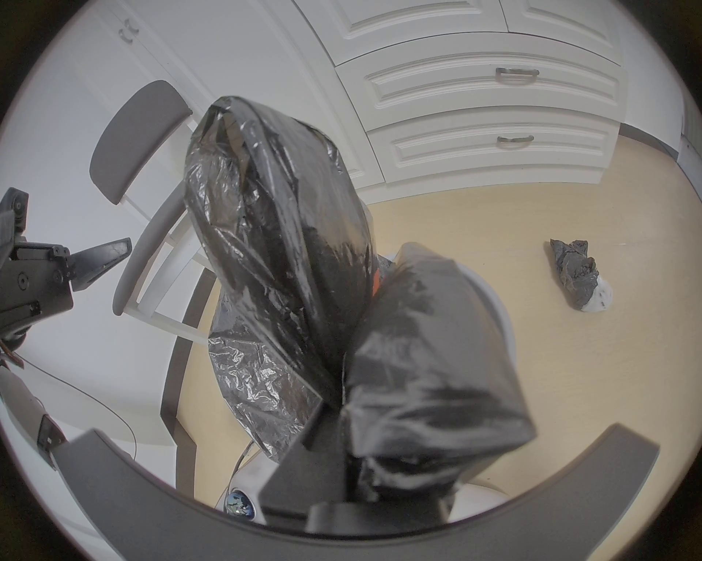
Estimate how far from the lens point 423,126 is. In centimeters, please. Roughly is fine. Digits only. 38
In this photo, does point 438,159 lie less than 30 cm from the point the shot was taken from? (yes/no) no
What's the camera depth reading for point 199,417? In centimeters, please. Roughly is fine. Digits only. 56
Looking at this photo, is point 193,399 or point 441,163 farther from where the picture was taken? point 193,399
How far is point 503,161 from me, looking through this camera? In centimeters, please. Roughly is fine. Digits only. 40
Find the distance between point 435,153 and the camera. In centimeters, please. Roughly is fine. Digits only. 45
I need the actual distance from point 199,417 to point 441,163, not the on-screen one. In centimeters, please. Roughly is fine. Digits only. 130
